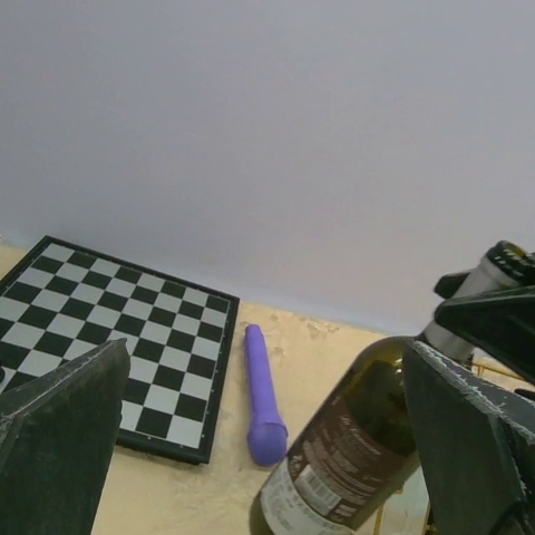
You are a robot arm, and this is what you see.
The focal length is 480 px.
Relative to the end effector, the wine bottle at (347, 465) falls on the right.
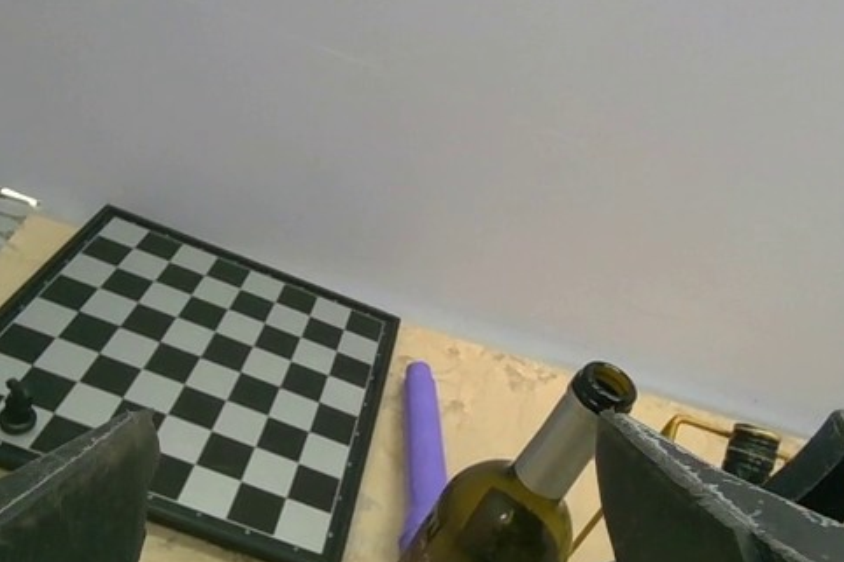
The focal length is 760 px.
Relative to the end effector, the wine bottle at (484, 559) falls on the right.
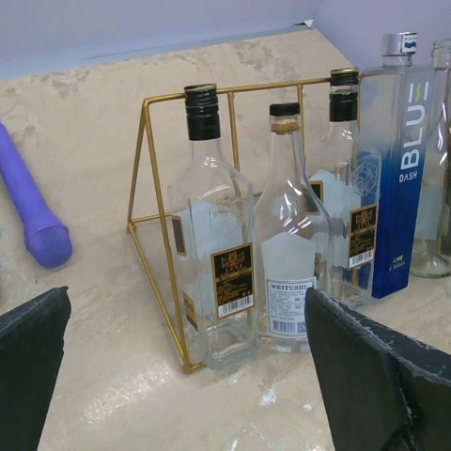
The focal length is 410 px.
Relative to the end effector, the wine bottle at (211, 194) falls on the right.
